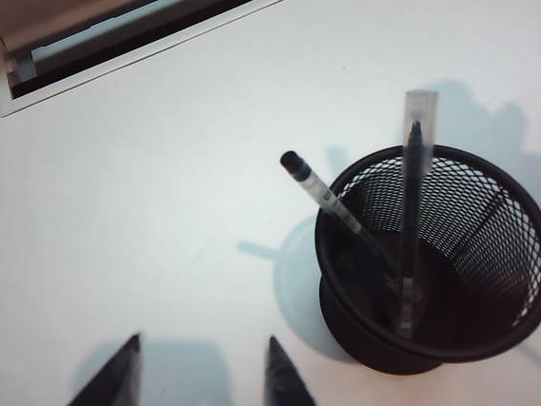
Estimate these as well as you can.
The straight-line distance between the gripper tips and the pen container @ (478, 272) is 17.8 centimetres.
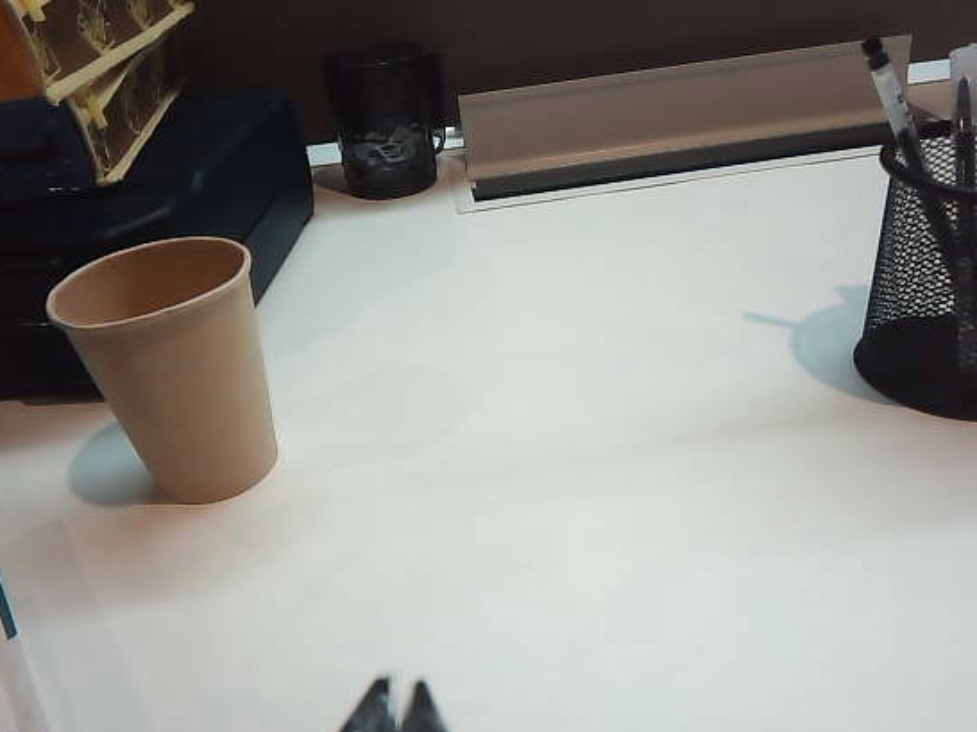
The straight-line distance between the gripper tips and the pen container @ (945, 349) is 31.3 centimetres.
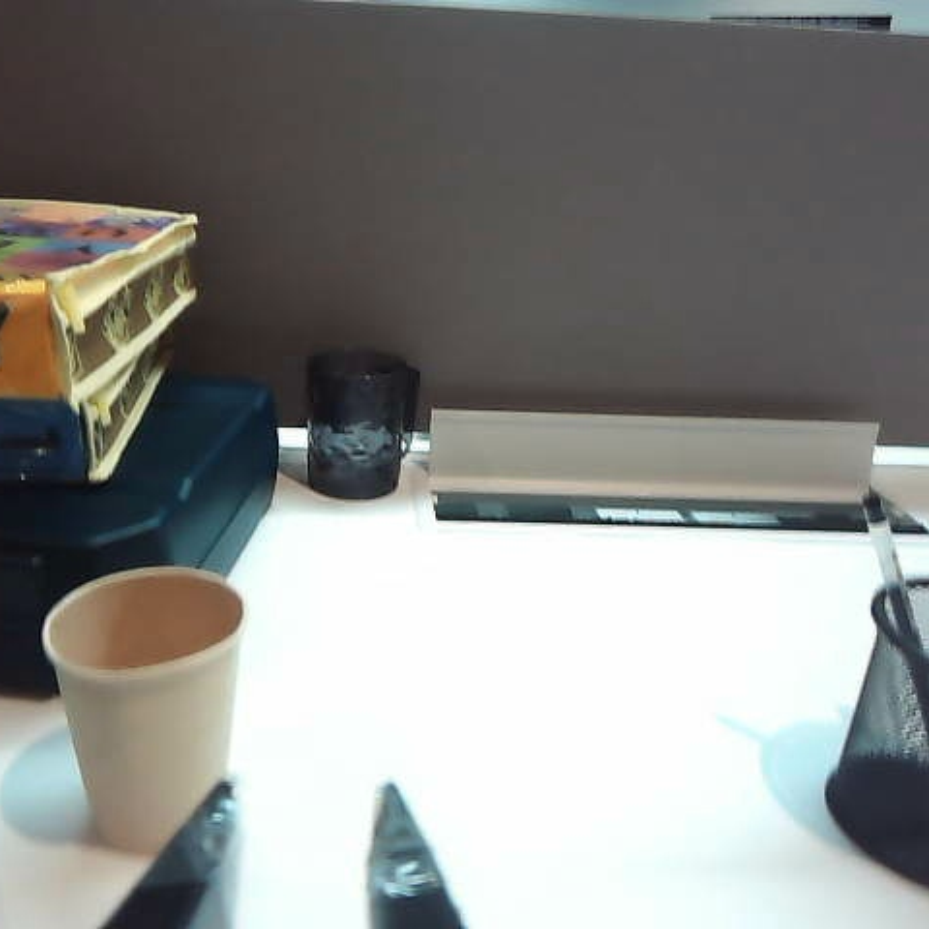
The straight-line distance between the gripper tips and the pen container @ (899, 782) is 35.3 centimetres.
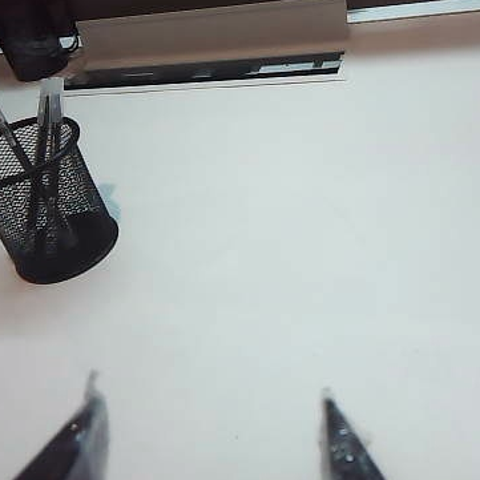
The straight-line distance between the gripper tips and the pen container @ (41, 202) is 36.5 centimetres.
